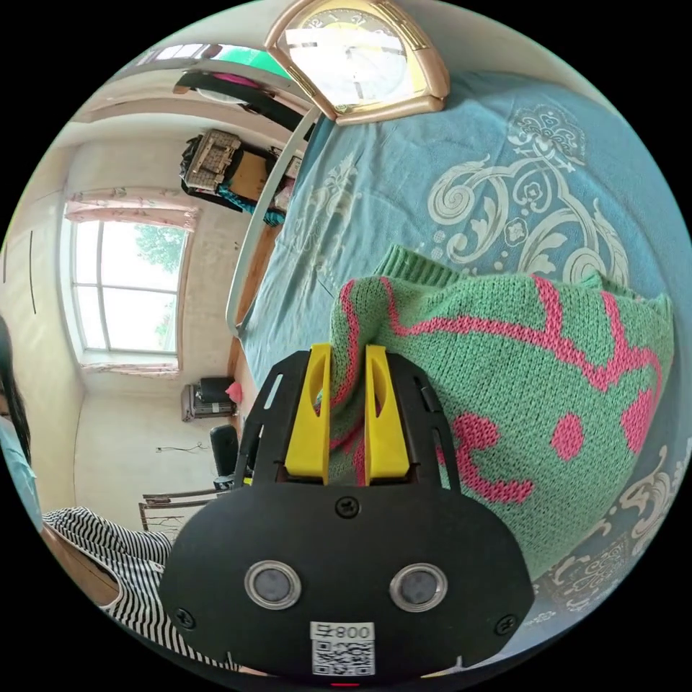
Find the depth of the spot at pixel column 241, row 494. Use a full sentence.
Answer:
The camera is separated from the spot at pixel column 241, row 494 by 44 millimetres.
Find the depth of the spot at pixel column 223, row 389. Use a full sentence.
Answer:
The camera is separated from the spot at pixel column 223, row 389 by 3401 millimetres.
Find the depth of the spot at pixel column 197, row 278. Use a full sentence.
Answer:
The camera is separated from the spot at pixel column 197, row 278 by 2314 millimetres.
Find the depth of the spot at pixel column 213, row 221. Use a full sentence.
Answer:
The camera is separated from the spot at pixel column 213, row 221 by 1935 millimetres.
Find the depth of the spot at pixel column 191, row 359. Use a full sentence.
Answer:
The camera is separated from the spot at pixel column 191, row 359 by 3054 millimetres.
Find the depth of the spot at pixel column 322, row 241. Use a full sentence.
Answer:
The camera is separated from the spot at pixel column 322, row 241 by 409 millimetres.
